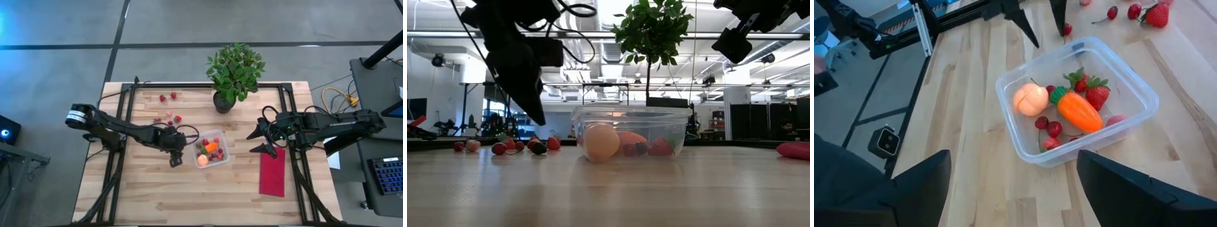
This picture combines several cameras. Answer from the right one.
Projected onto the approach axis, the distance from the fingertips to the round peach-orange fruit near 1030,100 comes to 23 centimeters.
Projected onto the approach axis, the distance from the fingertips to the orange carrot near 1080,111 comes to 19 centimeters.
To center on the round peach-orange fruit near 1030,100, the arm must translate right.
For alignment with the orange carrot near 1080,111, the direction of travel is right.
